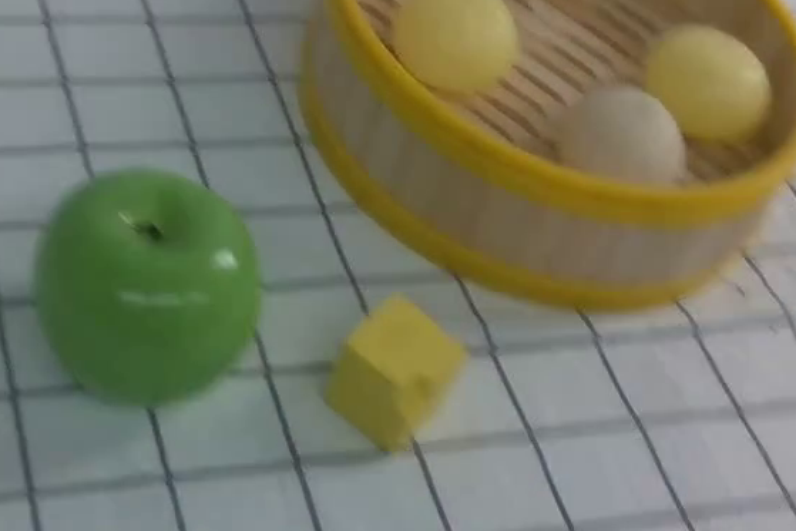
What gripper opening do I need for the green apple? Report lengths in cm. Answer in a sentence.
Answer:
To fit around the green apple, the fingers should spread 7.8 centimeters.
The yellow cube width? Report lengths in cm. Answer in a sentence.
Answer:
In reality, the yellow cube is 4.4 centimeters wide.
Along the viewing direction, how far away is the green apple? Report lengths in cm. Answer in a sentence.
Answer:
The range from the camera to the green apple is 42.9 centimeters.
